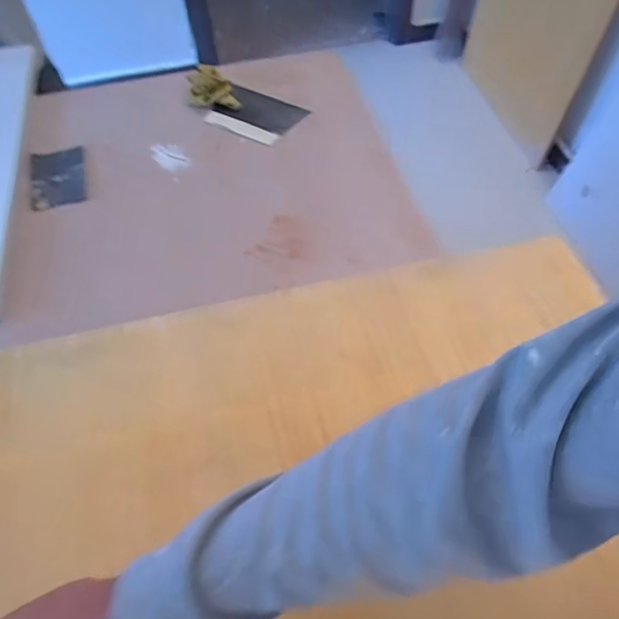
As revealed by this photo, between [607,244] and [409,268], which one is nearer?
[409,268]

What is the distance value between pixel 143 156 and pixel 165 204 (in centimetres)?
11.0

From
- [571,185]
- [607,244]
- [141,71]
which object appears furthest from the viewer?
[141,71]

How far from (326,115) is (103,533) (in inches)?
25.30

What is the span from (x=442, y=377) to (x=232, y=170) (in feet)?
1.374

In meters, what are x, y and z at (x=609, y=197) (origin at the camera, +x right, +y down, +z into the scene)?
(1.108, -0.414, 1.876)

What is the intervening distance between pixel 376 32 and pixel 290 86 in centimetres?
199.3

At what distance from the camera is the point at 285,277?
2.078 feet

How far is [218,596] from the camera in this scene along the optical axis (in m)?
0.305

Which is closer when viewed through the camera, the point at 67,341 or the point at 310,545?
the point at 310,545

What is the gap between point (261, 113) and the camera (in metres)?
0.788

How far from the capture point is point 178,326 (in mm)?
563

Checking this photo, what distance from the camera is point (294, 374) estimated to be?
1.756ft

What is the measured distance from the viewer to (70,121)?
782mm

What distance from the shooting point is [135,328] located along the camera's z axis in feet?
1.857

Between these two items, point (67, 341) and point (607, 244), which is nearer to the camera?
point (67, 341)

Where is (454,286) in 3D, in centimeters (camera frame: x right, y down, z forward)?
(16.9, -2.7, 59.3)

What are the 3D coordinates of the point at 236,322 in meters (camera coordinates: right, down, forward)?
(-0.080, 0.014, 0.563)

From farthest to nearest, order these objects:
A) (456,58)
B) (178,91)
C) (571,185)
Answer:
1. (456,58)
2. (571,185)
3. (178,91)

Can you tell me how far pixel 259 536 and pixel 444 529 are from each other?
0.107 metres

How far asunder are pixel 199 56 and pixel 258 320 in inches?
78.16

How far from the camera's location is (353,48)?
2448 mm

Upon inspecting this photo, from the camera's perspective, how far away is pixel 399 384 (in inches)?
21.06
